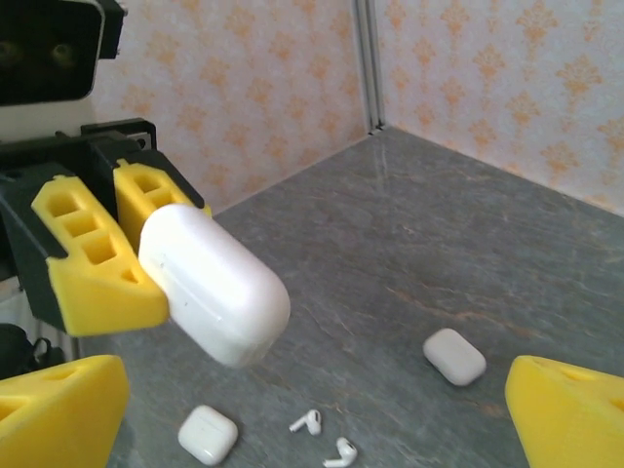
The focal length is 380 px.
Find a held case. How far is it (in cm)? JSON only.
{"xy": [215, 283], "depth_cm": 11.8}
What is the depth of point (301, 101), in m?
0.811
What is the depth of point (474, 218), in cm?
57.1
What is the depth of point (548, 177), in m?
0.609
